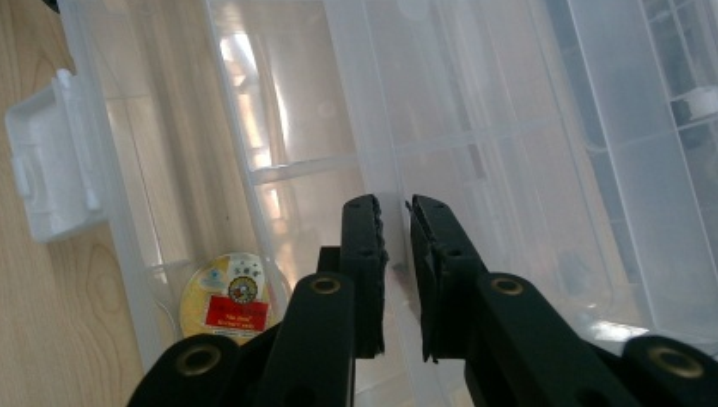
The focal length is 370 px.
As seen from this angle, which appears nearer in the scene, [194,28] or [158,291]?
[158,291]

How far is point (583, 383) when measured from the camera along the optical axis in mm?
49

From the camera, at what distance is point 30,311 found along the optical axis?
0.218 m

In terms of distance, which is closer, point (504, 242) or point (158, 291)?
point (504, 242)

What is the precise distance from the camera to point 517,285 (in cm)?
7.1

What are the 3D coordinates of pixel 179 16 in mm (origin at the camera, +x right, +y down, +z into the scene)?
(-133, -139, 274)

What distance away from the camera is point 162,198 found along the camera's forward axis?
25.3 centimetres

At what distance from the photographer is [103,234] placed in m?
0.237

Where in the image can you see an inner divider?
(378, 160)

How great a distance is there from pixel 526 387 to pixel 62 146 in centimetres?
20.8

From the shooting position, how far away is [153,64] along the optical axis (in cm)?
26.3

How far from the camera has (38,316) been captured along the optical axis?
8.63 inches

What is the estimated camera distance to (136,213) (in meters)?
0.246

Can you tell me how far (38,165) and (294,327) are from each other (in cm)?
19.2

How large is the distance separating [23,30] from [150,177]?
0.392 ft

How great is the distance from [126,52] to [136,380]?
0.219m

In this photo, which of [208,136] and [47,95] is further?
[208,136]

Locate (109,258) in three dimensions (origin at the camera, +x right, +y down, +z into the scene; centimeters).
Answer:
(-15.9, 3.5, 23.6)
